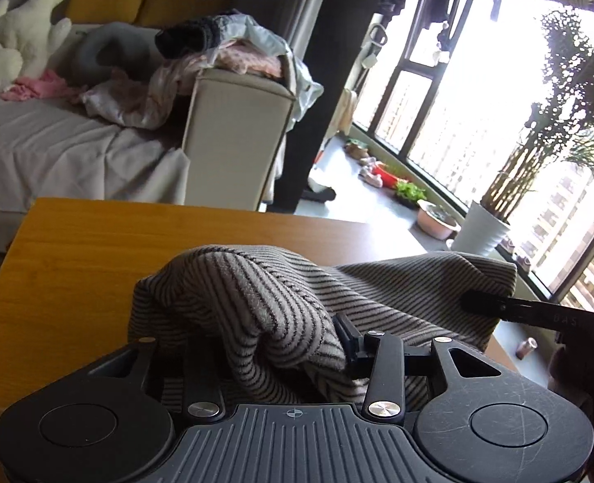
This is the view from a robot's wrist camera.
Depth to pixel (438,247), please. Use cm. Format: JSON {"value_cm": 192.3}
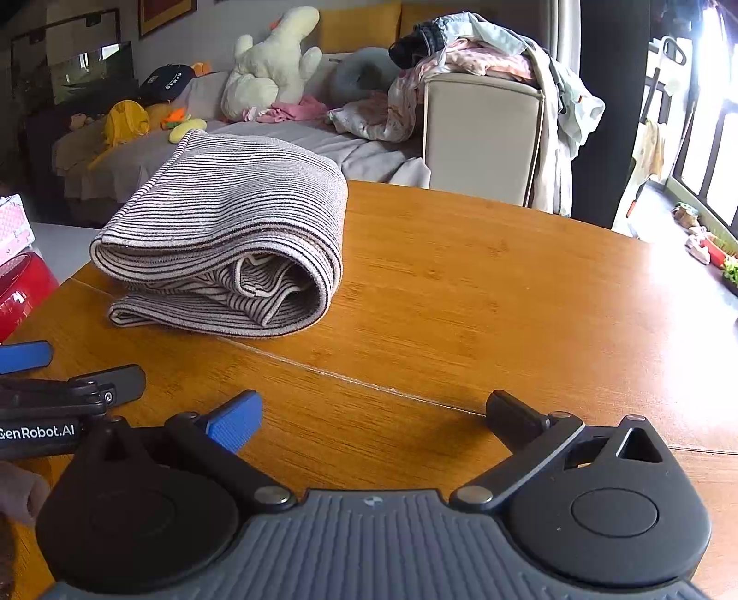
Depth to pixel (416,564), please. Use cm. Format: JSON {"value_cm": 4.0}
